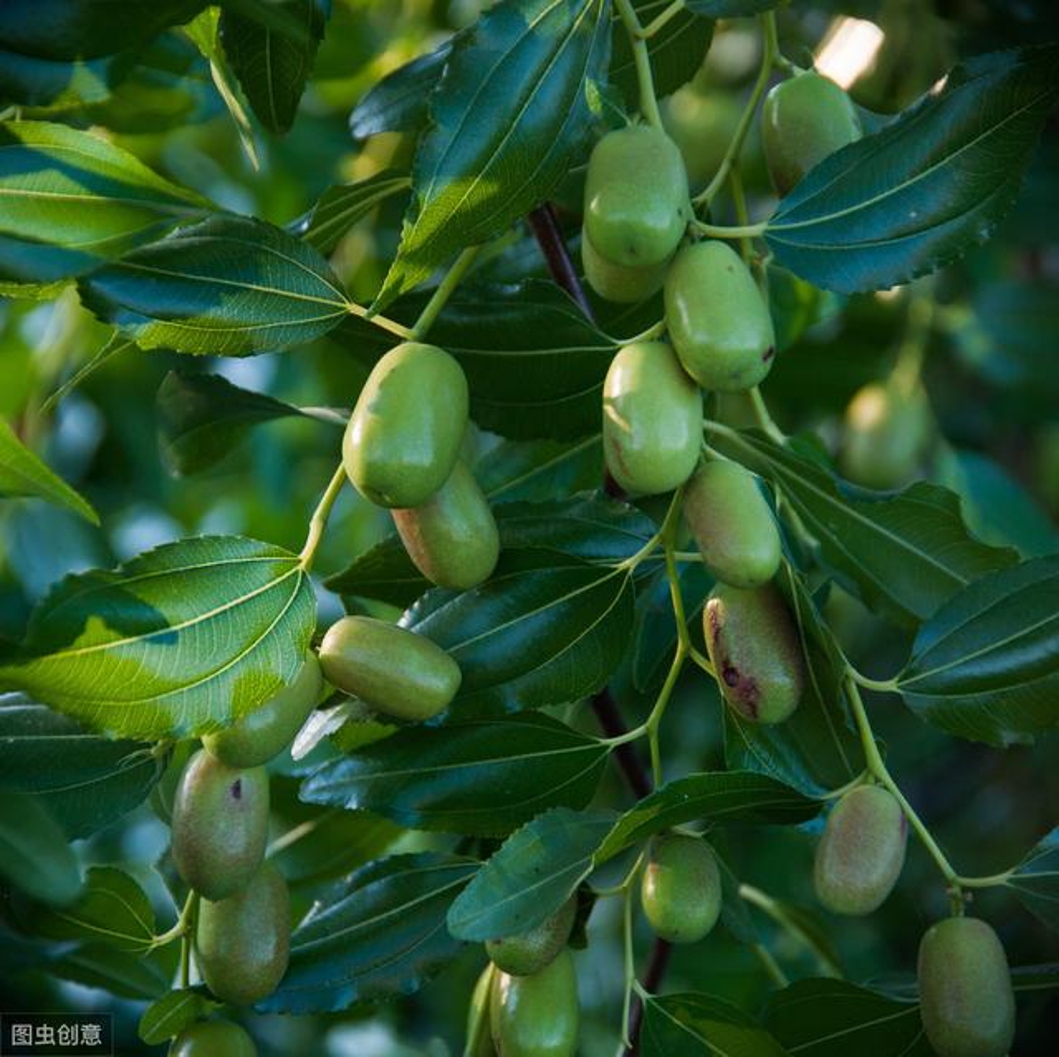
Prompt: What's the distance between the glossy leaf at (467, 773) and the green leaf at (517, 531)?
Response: Around 4.5 cm, point to point.

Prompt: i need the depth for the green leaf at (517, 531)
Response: It's roughly 43.8 cm from the lens.

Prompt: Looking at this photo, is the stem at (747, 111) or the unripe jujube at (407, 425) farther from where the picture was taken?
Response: It's the stem.

